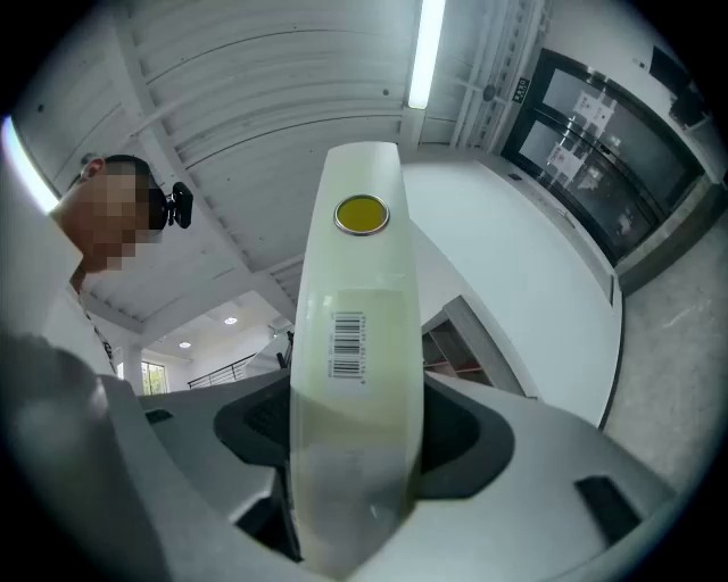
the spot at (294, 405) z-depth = 67 millimetres
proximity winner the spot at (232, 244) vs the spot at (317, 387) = The spot at (317, 387)
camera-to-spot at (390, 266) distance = 88 millimetres
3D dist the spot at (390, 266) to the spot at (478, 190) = 1613 millimetres
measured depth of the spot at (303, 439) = 61 millimetres
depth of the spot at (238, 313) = 6343 millimetres
